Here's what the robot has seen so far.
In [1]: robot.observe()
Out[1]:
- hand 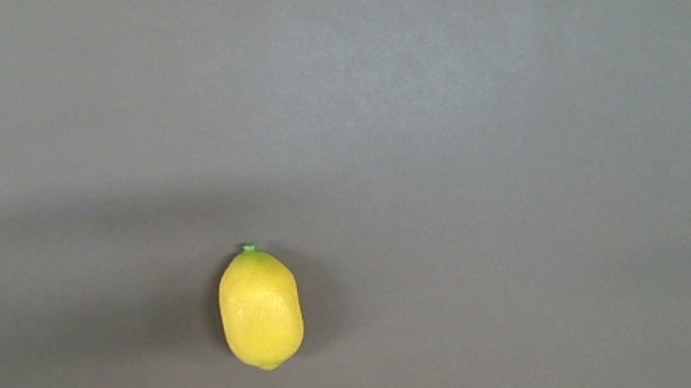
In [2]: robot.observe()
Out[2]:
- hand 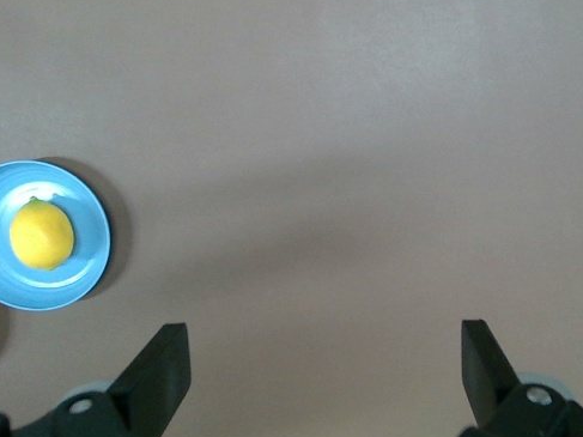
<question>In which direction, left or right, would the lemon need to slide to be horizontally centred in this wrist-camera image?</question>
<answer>Right</answer>
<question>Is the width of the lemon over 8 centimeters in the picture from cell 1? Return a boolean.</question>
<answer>False</answer>
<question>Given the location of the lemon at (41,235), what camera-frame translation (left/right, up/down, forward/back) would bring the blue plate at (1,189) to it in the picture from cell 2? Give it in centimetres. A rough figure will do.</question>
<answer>Right 8 centimeters, down 5 centimeters and back 4 centimeters</answer>
